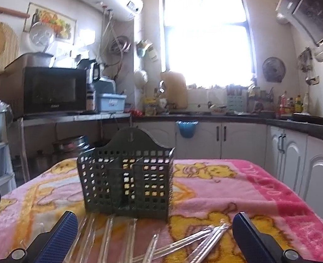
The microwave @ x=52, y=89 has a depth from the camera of 0.9m.
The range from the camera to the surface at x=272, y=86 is 1.9m.
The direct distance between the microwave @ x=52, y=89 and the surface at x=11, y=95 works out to 0.3m.
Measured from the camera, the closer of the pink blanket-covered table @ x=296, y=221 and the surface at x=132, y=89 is the pink blanket-covered table @ x=296, y=221.
